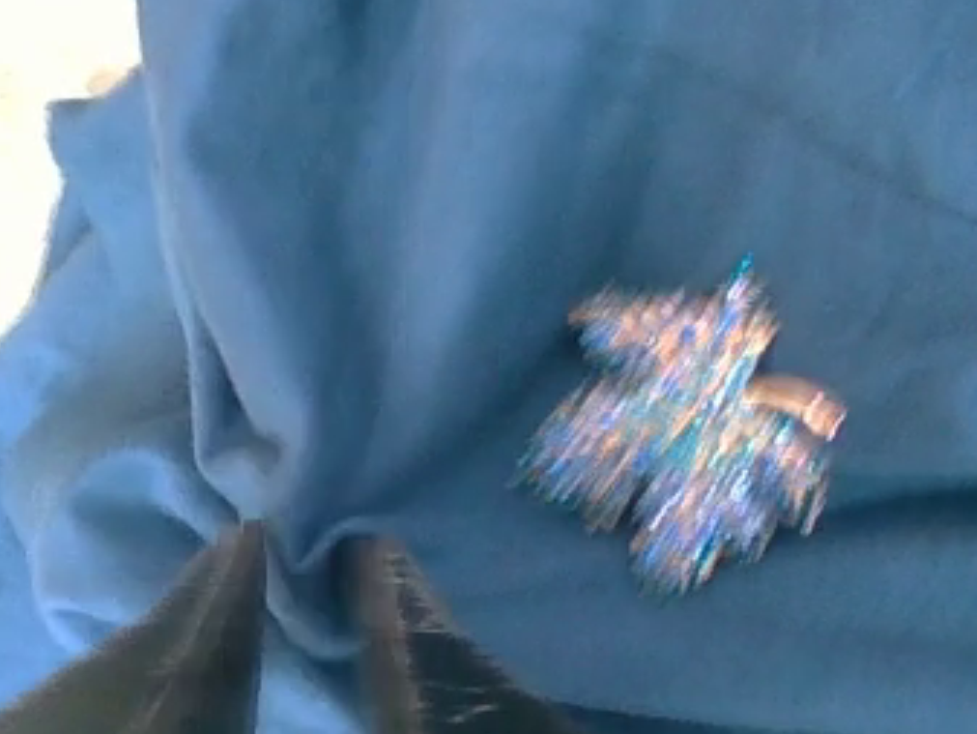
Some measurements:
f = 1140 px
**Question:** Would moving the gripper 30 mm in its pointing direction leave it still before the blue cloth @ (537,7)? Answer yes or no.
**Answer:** Yes

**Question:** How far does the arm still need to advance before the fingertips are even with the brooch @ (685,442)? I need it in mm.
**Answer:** 26 mm ahead.

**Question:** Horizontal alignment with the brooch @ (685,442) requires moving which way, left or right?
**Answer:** Right, as far as I can tell.

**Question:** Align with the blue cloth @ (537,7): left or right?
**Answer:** Right!

